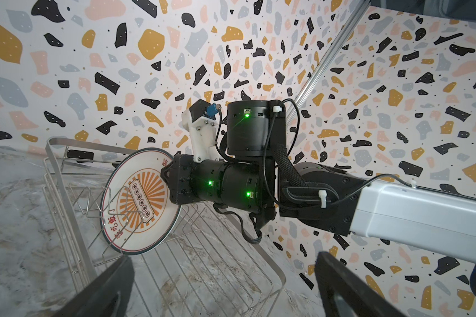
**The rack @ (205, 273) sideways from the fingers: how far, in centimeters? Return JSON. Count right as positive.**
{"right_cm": -3.7}

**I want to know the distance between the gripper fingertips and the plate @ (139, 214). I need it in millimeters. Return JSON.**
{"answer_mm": 294}

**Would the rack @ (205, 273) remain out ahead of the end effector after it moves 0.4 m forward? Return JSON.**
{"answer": false}

